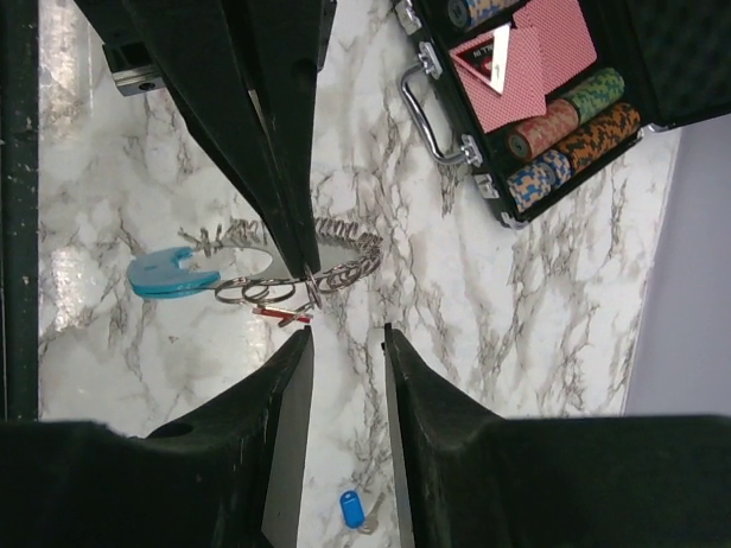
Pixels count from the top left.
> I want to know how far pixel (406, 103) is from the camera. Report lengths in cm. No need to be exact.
around 47 centimeters
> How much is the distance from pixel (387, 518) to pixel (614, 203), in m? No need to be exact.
around 0.48 meters
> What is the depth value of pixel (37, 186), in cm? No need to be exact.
around 38 centimeters
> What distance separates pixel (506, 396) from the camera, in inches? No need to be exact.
around 23 inches
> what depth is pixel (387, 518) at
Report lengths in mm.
around 554 millimeters
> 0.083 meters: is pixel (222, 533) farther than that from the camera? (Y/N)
N
